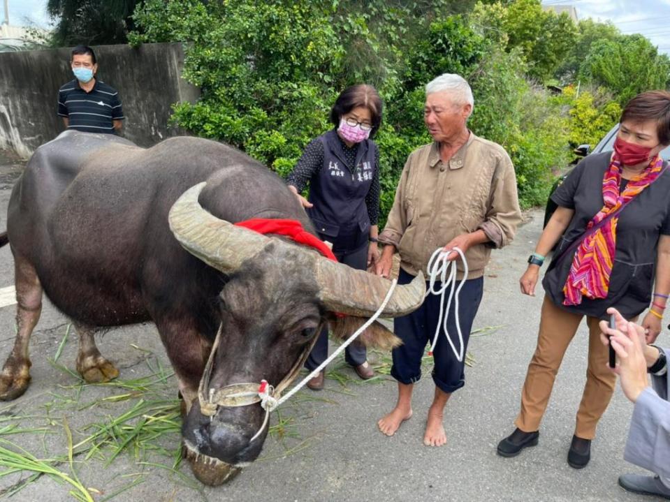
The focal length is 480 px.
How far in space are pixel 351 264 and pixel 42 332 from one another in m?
2.72

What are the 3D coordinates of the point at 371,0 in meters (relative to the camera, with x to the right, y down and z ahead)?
(0.57, -3.93, 7.46)

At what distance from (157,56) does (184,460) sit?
635cm

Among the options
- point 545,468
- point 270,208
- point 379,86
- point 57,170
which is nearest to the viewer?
point 270,208

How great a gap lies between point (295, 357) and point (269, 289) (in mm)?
377

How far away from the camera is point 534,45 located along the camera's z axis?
23149 mm

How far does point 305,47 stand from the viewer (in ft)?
21.0

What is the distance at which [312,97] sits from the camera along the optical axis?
6.30 metres

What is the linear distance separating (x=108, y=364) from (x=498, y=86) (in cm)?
734

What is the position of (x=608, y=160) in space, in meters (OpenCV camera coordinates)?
(1.47, -0.49, 2.55)

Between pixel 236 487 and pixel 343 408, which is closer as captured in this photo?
pixel 236 487

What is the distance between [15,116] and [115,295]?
1017 cm

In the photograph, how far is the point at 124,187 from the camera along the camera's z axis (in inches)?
113

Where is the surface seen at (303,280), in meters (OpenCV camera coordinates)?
(-0.12, 0.12, 1.88)

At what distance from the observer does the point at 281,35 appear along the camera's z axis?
20.4ft

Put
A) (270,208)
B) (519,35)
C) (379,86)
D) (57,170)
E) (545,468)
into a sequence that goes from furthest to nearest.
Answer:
(519,35)
(379,86)
(57,170)
(545,468)
(270,208)

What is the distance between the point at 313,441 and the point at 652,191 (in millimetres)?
2342

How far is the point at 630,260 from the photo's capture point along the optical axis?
8.06 feet

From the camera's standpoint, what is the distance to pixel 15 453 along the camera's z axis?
8.72 ft

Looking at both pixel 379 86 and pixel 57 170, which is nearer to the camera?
pixel 57 170

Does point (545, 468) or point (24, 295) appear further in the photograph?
point (24, 295)

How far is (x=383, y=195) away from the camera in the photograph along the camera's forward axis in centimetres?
638

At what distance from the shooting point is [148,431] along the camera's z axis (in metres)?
2.93
